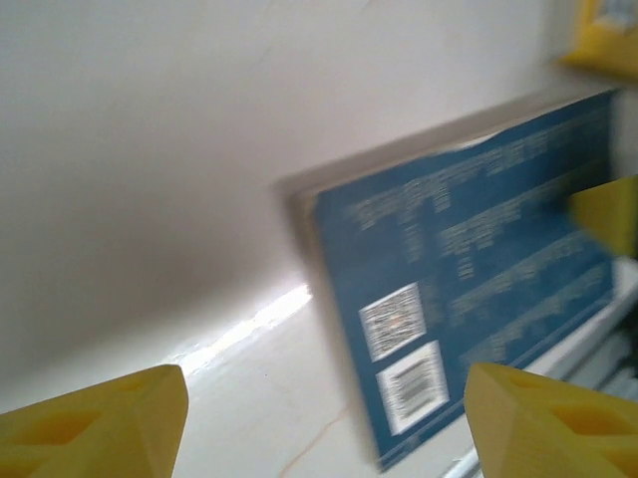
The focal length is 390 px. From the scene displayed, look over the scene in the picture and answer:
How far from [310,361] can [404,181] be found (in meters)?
0.08

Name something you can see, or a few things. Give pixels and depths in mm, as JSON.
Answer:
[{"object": "book", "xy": [479, 278], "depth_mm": 184}]

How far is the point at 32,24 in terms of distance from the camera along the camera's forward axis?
10.5 centimetres

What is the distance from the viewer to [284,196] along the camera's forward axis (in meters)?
0.14

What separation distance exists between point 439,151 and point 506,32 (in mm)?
76

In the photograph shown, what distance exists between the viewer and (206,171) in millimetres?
130

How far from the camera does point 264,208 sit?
140 millimetres

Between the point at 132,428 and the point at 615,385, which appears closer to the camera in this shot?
the point at 132,428

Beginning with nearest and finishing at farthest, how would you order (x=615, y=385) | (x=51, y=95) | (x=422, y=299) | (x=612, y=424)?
1. (x=612, y=424)
2. (x=51, y=95)
3. (x=422, y=299)
4. (x=615, y=385)

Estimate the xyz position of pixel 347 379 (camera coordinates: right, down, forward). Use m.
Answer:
(0.012, 0.059, 0.164)

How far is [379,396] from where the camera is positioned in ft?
0.55

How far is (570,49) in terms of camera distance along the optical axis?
19.1 cm

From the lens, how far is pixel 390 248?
15.7cm

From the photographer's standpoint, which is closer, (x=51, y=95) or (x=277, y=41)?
(x=51, y=95)

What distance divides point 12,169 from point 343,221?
102 millimetres

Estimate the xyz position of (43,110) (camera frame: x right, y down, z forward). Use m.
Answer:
(-0.077, -0.036, 0.108)

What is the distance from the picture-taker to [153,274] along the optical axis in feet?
0.41

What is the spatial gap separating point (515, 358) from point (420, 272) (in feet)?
0.28
